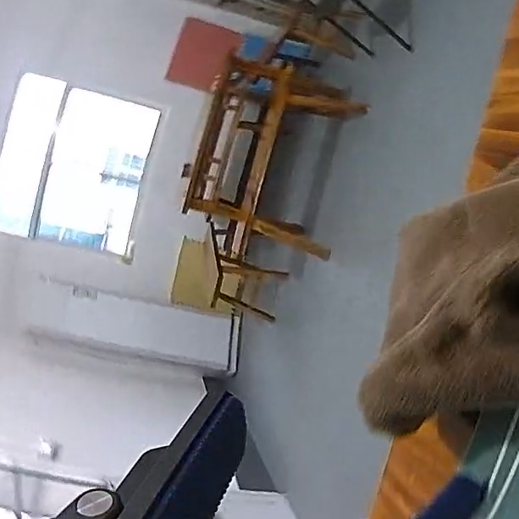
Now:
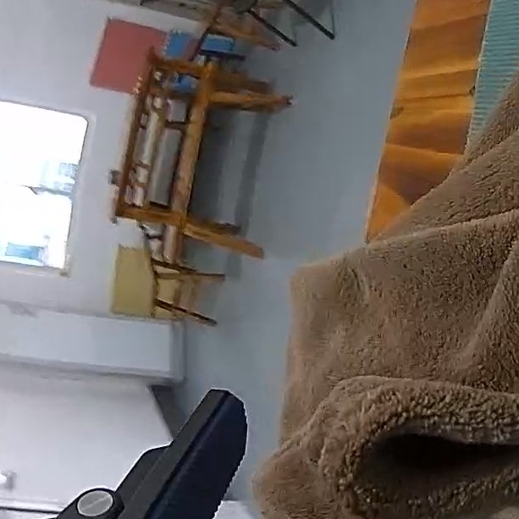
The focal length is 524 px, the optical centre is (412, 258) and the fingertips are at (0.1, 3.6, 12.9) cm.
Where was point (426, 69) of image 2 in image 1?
[518, 70]
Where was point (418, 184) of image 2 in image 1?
[510, 156]
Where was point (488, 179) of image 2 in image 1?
out of view
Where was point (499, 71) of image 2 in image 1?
out of view
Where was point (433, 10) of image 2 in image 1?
out of view
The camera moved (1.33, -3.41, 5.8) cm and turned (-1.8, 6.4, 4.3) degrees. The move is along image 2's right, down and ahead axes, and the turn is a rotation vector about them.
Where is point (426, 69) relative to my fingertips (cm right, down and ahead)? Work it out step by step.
In image 1: (518, 70)
Lens distortion: too large to triangulate
Depth by eye ≈ 22.5 cm
Right of the camera ≈ 0.6 cm
Down from the camera ≈ -8.5 cm
Offset = (right, down, depth) − fingertips = (0.6, -8.5, 22.5) − (0.1, 3.6, 12.9) = (0.5, -12.1, 9.6) cm
Between the fingers? no
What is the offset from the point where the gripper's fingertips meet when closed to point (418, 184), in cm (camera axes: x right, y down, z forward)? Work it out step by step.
In image 1: (510, 156)
Lens distortion: too large to triangulate
Depth by eye ≈ 21.6 cm
Right of the camera = (x − centre x) × depth / focal length = (418 − 412) × 21.6 / 524 = 0.2 cm
Down from the camera = (y − centre y) × depth / focal length = (184 − 258) × 21.6 / 524 = -3.1 cm
Offset = (right, down, depth) − fingertips = (0.2, -3.1, 21.6) − (0.1, 3.6, 12.9) = (0.1, -6.7, 8.7) cm
Between the fingers? no
